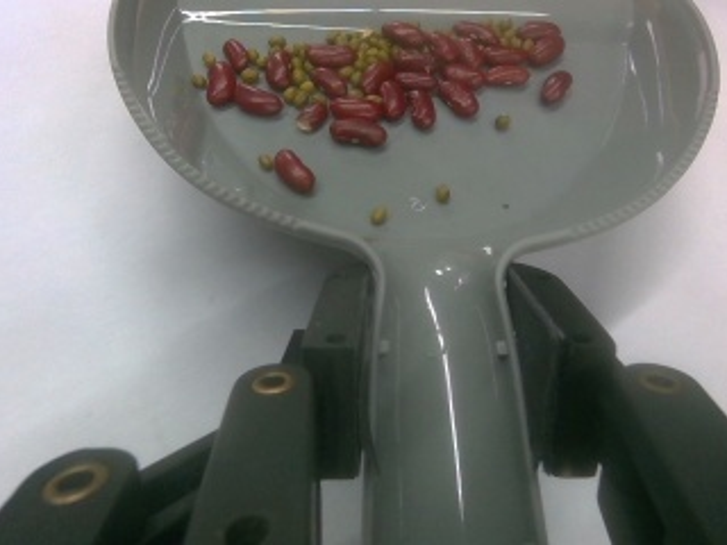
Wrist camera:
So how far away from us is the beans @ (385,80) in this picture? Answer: ~7.0 in
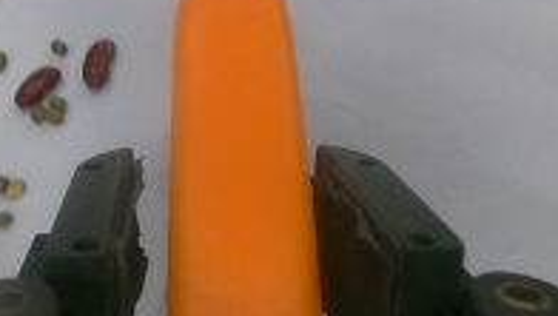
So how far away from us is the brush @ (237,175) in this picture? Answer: ~3.2 in
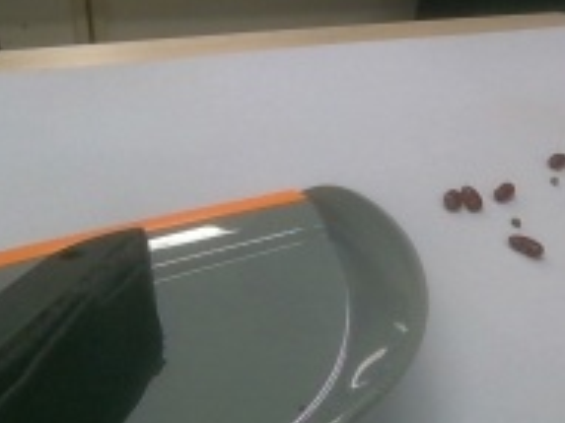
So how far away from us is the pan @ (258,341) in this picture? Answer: ~8.7 in
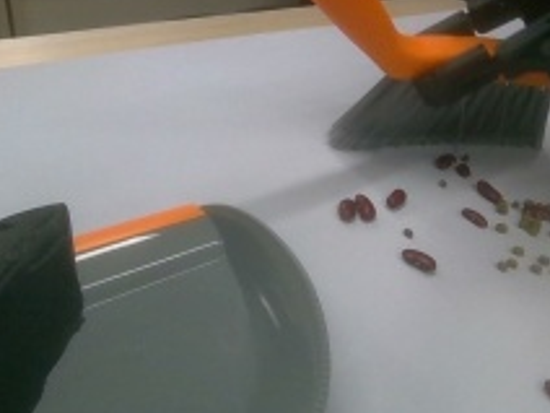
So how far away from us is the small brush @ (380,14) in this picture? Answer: ~10.3 in
